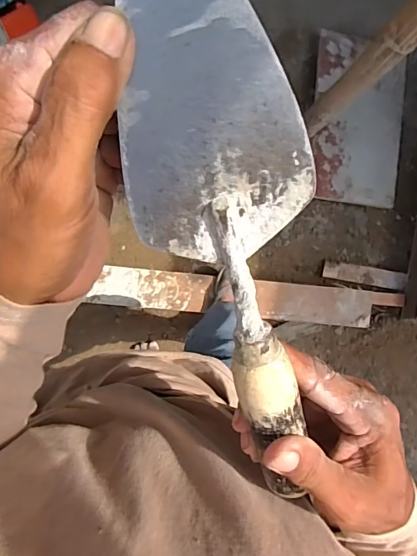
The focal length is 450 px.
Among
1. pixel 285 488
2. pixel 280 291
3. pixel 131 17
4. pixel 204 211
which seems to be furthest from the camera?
pixel 280 291

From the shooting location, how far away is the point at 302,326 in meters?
1.39

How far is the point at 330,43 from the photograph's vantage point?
4.666ft

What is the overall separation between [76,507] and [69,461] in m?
0.05

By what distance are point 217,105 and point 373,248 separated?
135.5 cm

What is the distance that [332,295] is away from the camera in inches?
53.43

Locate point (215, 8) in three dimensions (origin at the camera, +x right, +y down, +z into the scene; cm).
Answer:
(0.2, -9.7, 17.4)

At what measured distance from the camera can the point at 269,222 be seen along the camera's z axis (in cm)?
23.5

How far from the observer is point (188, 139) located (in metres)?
0.20

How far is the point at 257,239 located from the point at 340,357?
127.6cm

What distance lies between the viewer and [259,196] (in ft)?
0.73

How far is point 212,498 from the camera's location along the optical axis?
27.4cm

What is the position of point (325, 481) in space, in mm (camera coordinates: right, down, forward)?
(65, 115, 244)

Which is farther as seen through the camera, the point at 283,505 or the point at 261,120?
the point at 283,505

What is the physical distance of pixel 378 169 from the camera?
1.46 meters

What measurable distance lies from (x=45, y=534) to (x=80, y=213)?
6.64 inches

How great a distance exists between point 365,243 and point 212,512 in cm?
130.8

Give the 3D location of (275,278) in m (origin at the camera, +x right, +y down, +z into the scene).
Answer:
(0.206, 0.007, 1.409)

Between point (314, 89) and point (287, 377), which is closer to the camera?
point (287, 377)

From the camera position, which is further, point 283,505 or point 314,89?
point 314,89

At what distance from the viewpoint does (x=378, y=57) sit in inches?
37.78

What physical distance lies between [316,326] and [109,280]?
25.61 inches

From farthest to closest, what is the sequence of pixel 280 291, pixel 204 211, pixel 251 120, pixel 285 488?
1. pixel 280 291
2. pixel 285 488
3. pixel 204 211
4. pixel 251 120
